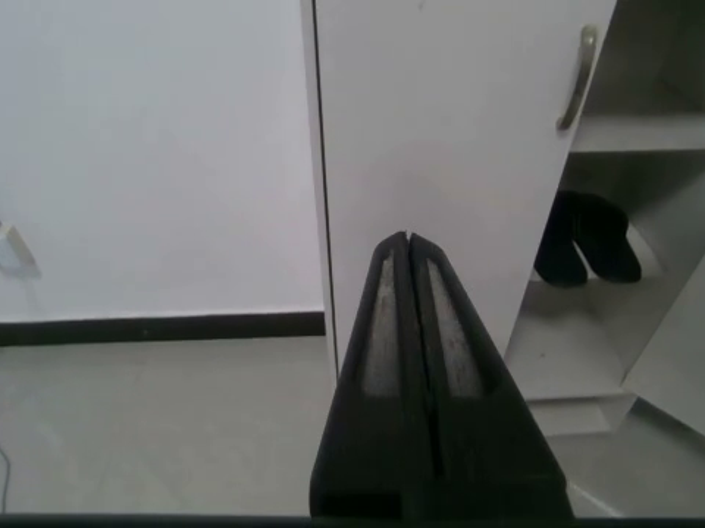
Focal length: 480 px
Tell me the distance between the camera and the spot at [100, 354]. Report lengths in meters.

0.899 m

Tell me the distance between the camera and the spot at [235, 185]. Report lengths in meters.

0.706 m

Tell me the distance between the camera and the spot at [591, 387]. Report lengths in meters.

0.700 m

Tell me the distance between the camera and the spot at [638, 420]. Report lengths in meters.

0.806 m

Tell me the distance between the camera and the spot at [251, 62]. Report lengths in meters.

0.593 m

